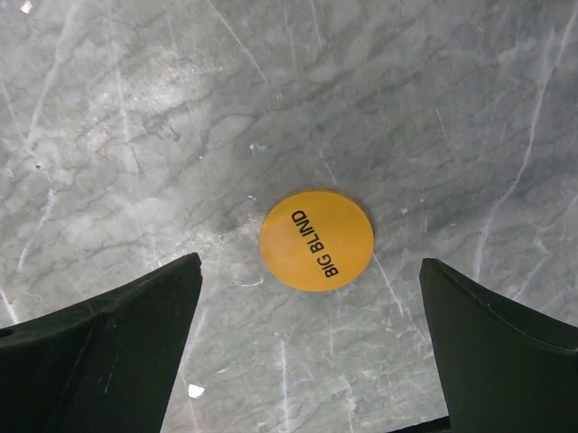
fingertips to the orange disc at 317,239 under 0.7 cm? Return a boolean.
false
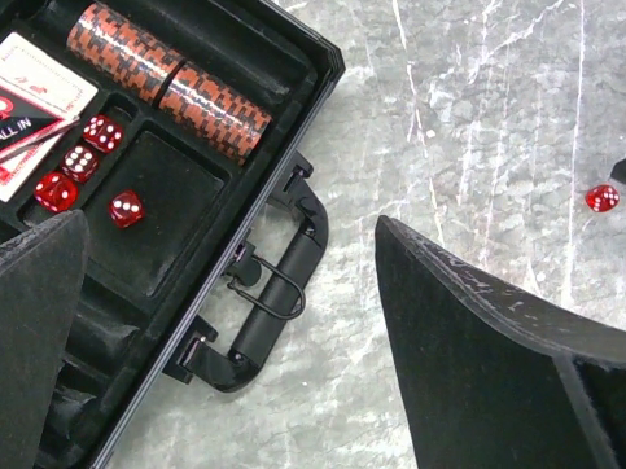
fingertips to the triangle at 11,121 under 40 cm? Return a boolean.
true
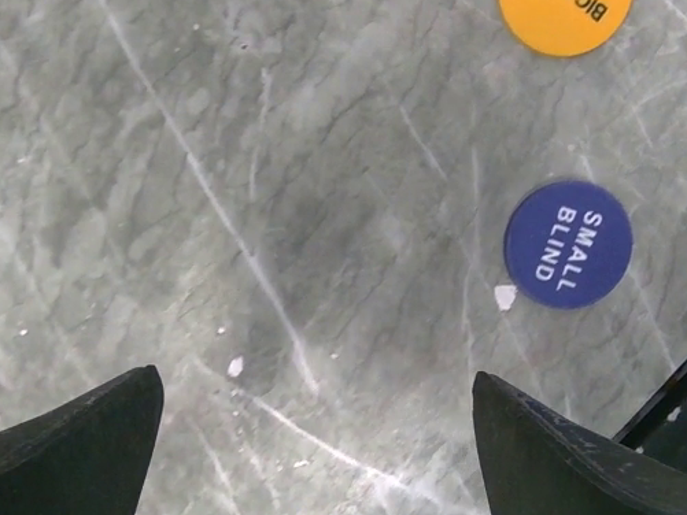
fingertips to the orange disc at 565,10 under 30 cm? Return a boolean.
true
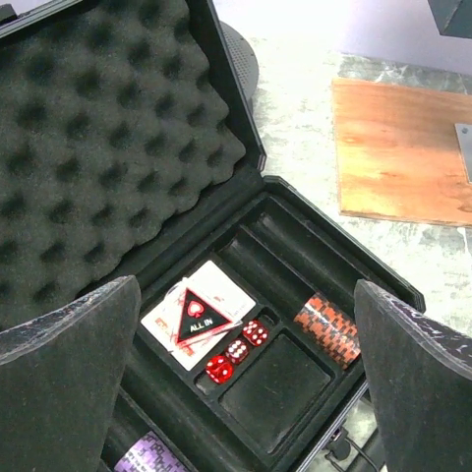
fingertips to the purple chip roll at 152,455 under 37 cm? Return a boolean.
true
